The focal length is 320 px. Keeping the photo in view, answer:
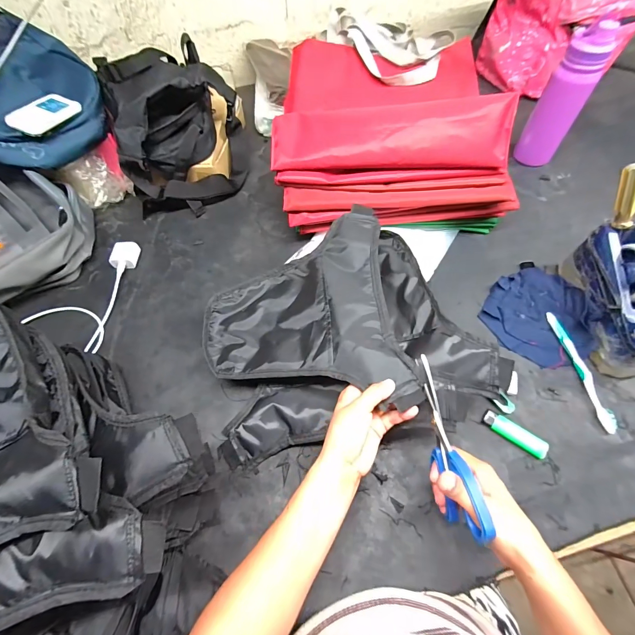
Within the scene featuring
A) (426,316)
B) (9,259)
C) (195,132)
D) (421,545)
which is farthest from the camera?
(195,132)

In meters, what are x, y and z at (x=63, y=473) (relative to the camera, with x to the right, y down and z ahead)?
(-0.190, 0.116, 0.240)

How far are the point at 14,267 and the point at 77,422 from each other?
1.234 ft

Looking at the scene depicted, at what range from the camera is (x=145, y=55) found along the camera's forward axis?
27.10 inches

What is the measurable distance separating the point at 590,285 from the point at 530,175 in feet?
1.109

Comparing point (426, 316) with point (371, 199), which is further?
point (371, 199)

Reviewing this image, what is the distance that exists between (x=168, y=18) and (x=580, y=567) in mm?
1962

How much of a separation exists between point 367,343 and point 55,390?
0.348 meters

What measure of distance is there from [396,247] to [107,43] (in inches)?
37.66

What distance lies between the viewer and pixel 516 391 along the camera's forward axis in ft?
1.503

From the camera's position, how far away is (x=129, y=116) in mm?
586

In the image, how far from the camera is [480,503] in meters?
0.285

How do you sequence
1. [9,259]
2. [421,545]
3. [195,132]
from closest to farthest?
[421,545]
[9,259]
[195,132]

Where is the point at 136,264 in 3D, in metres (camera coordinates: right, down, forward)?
(-0.354, -0.104, 0.628)

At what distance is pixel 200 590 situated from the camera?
0.364m

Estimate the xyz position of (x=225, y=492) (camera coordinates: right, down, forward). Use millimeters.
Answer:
(-121, 230, 421)

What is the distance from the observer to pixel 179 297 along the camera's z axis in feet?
1.926

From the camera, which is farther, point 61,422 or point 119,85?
point 119,85

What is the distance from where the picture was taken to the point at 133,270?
62.1 cm

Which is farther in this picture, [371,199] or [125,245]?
[125,245]

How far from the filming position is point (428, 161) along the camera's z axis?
0.522 metres

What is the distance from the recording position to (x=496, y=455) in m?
0.430

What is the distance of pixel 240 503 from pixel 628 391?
566 mm
